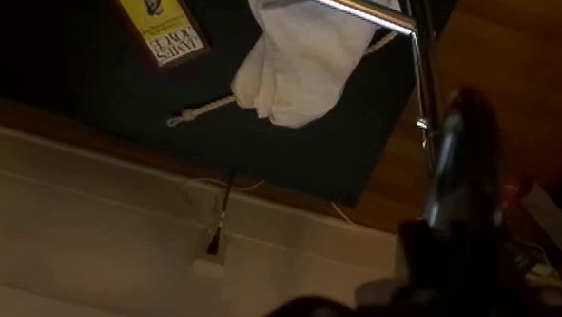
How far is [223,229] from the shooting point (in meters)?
1.822

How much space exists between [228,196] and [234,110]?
1.757 ft

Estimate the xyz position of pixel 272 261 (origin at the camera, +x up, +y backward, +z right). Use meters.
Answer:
(-0.269, -1.811, -0.021)

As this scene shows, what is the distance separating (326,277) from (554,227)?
2.230ft

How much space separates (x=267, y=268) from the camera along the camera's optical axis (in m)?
1.782

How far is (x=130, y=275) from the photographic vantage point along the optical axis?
1.623 metres

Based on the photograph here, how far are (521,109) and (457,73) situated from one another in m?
0.218

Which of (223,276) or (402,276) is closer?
(402,276)

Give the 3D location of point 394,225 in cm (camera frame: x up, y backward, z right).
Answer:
(-19.8, -203.9, 33.5)

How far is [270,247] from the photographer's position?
1.853 m

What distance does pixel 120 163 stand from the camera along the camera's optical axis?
196.6 centimetres

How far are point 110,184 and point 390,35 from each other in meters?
0.952

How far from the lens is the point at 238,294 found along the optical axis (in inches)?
65.97

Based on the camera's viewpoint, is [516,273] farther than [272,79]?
No

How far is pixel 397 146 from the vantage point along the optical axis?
72.79 inches

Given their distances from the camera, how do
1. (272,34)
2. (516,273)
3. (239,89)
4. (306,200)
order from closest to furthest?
1. (516,273)
2. (272,34)
3. (239,89)
4. (306,200)

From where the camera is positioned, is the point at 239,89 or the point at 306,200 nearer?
the point at 239,89

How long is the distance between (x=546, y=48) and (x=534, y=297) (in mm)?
1775

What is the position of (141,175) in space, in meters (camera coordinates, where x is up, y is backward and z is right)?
(-0.049, -1.947, -0.383)

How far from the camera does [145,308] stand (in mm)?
1553

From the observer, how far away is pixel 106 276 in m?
1.598

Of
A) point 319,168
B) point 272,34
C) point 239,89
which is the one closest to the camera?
point 272,34

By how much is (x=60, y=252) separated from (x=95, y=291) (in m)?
0.140
